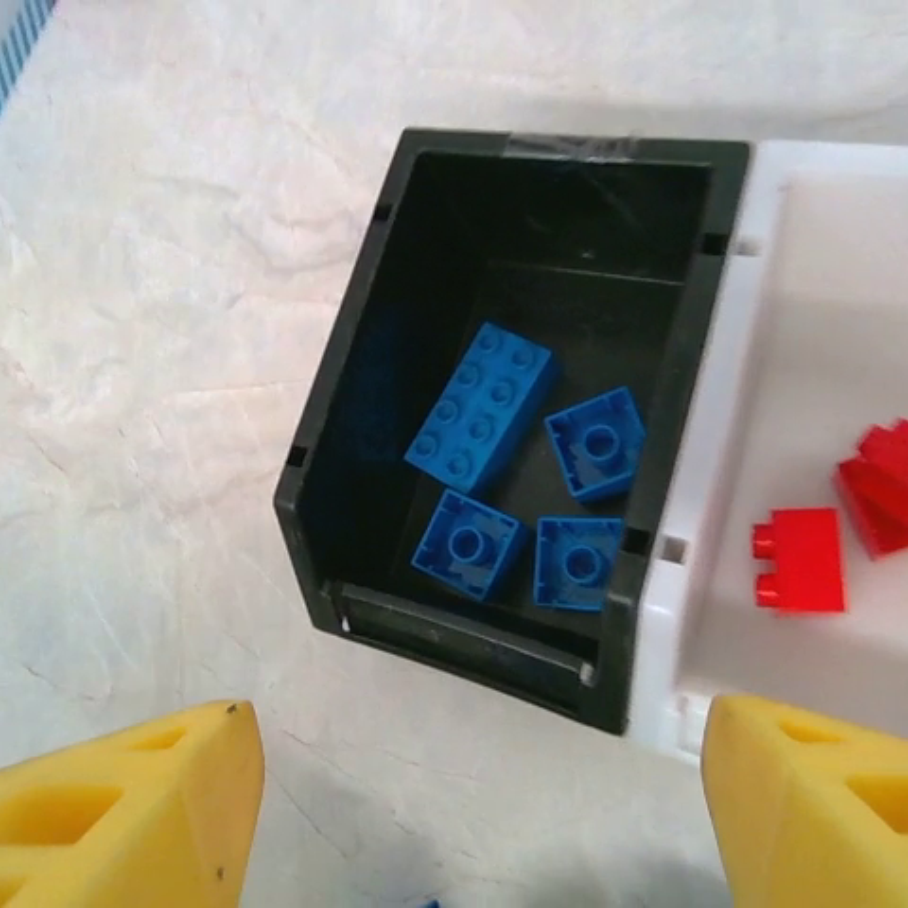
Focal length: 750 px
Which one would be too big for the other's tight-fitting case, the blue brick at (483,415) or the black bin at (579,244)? The black bin.
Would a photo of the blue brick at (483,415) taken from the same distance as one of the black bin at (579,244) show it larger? No.
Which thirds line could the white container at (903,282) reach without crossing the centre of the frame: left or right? Right.
